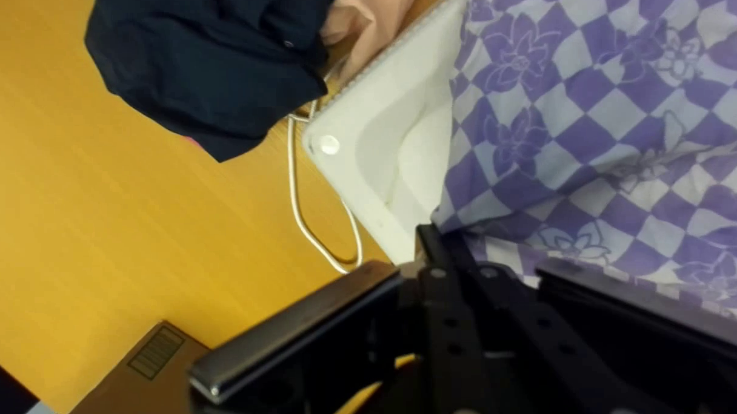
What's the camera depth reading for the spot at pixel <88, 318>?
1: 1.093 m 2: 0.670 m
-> 2
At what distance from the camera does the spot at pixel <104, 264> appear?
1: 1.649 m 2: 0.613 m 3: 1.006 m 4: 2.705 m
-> 2
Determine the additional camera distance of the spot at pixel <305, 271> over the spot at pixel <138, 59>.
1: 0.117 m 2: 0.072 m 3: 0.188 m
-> 3
